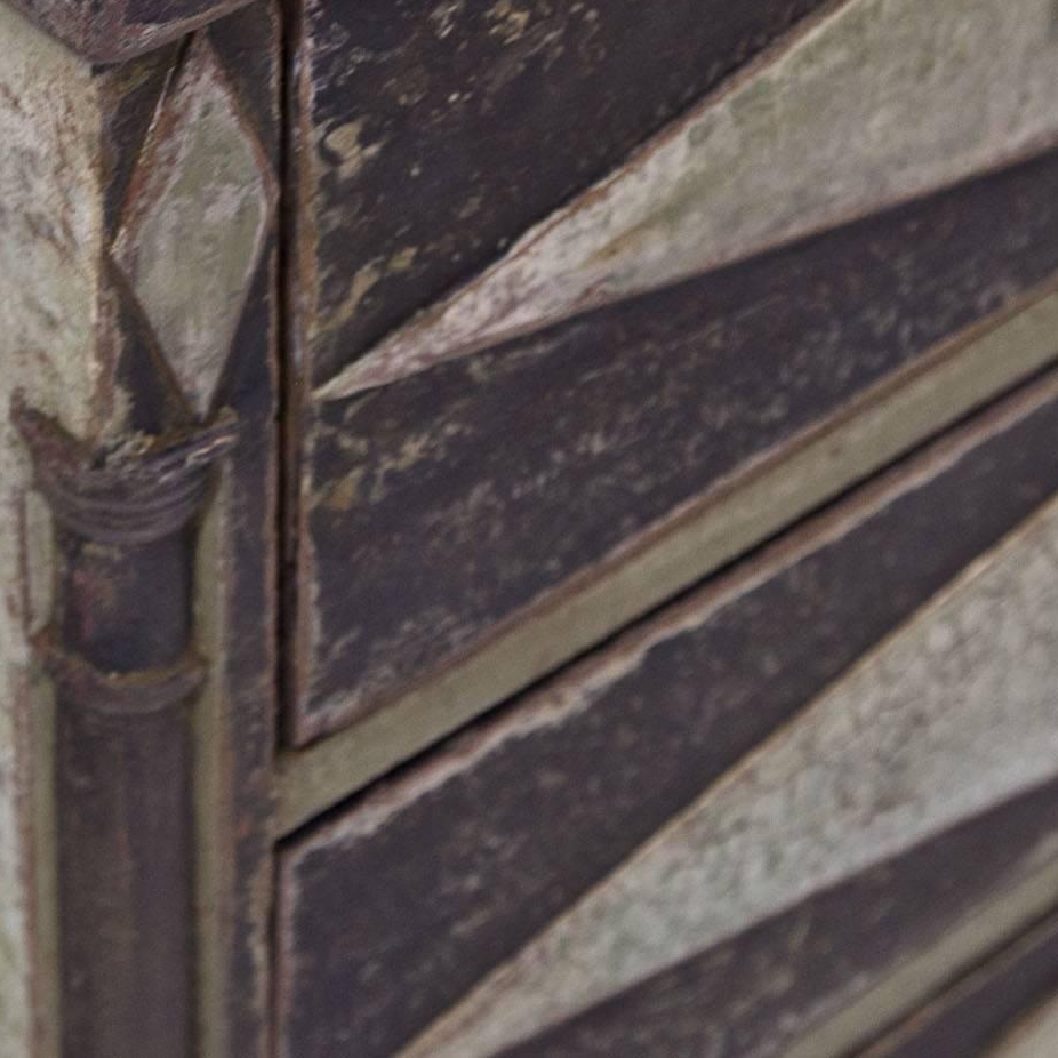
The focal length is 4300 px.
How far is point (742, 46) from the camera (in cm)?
115.4
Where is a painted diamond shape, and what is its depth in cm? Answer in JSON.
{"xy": [194, 222], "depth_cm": 104.5}
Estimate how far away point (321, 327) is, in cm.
109.8
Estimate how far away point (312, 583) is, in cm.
115.5
